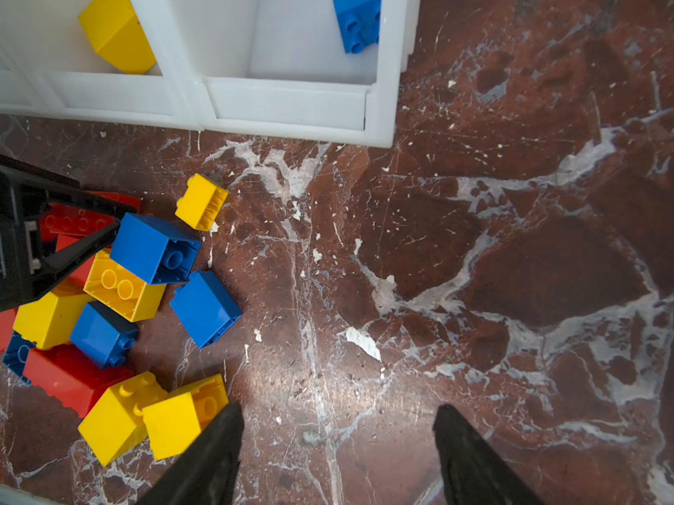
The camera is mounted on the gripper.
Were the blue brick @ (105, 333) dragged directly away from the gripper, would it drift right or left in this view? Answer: left
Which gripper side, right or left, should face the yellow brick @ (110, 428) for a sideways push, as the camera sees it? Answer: left
